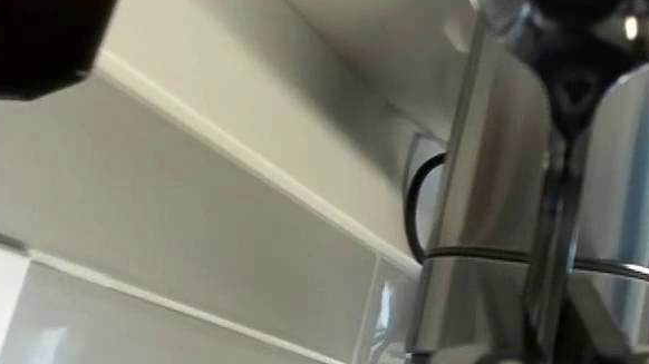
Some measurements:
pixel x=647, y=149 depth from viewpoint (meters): 0.35
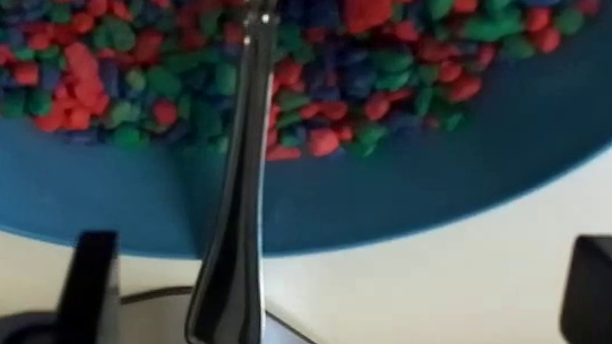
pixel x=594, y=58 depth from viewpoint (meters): 0.18
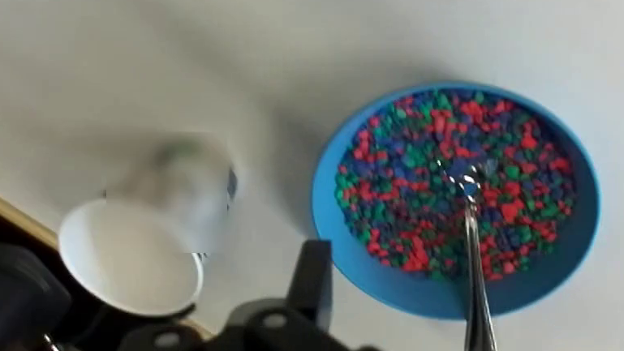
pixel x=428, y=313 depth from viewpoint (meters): 0.40
